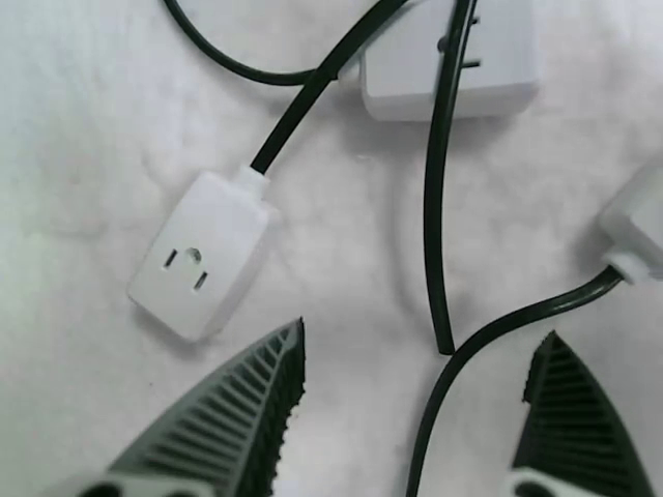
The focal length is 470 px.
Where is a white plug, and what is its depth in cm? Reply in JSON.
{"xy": [201, 264], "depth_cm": 12.7}
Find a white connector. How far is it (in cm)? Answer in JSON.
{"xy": [632, 220], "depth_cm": 12.2}
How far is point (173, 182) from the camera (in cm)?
14.5
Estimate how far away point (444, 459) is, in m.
0.139
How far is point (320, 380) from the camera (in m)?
0.142
